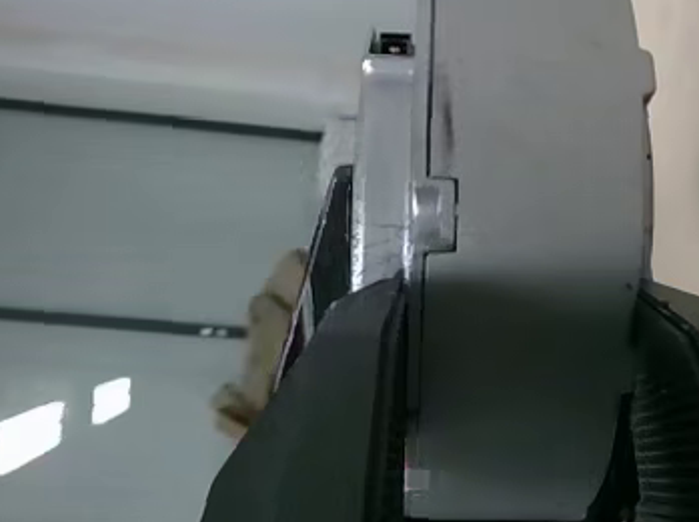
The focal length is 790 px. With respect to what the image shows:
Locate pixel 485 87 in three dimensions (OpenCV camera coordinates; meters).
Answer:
(0.016, -0.020, 0.090)

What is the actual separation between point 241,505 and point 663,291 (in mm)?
50

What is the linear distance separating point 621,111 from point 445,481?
0.049m

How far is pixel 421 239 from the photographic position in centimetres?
8.7

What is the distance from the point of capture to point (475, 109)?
0.089 m

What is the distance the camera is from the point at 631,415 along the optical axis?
92 mm

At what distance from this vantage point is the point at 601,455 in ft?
0.310

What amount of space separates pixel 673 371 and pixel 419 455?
3.2 cm

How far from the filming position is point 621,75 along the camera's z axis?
90 mm

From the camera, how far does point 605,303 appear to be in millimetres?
88

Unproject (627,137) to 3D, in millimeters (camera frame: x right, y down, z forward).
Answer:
(32, -14, 87)

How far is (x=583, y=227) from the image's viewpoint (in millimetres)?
87

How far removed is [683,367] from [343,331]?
0.033m

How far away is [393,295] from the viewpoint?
83 mm

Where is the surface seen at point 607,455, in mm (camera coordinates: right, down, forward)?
(31, 23, 94)

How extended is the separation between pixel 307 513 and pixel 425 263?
33mm

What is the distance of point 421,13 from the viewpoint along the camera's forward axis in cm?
9.3
